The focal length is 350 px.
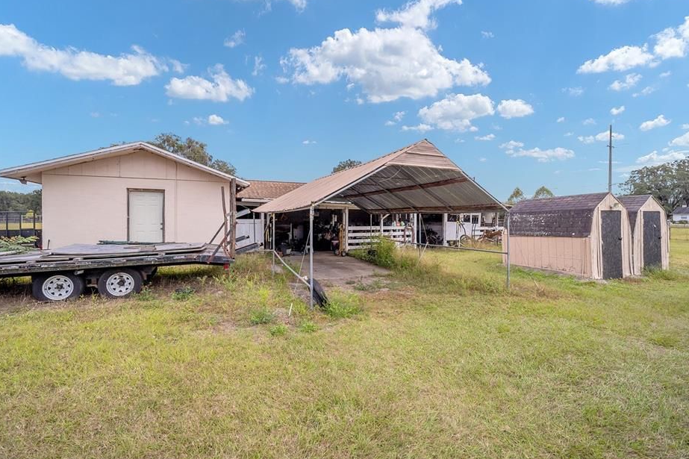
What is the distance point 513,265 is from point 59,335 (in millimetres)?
11490

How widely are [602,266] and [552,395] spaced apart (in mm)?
7755

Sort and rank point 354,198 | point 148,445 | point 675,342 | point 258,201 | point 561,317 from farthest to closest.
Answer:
point 258,201
point 354,198
point 561,317
point 675,342
point 148,445

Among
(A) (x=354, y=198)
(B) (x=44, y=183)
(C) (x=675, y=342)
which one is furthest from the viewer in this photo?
(A) (x=354, y=198)

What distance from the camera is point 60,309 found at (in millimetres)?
5516

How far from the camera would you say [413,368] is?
12.0ft

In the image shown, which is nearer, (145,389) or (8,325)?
(145,389)

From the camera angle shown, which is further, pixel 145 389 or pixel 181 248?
pixel 181 248

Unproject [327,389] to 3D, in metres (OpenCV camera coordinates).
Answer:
(-0.16, 1.45, 3.18)

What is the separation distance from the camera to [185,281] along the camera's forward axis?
25.7ft

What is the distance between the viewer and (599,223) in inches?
361

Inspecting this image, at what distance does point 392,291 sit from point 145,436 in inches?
215

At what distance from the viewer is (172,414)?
2.78 m

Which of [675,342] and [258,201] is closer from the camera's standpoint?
[675,342]

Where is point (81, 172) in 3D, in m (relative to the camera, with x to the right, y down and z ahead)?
(-7.19, -1.58, 9.43)

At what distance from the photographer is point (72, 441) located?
246 cm

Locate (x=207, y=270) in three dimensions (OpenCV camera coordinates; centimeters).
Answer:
(-352, 105, 890)

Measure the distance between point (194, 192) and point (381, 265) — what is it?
6.23 m

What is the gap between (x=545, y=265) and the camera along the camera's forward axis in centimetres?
1027

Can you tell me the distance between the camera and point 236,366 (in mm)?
3603

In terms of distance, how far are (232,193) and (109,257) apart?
2.58m

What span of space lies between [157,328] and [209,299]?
1548mm

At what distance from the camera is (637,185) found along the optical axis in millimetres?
57835
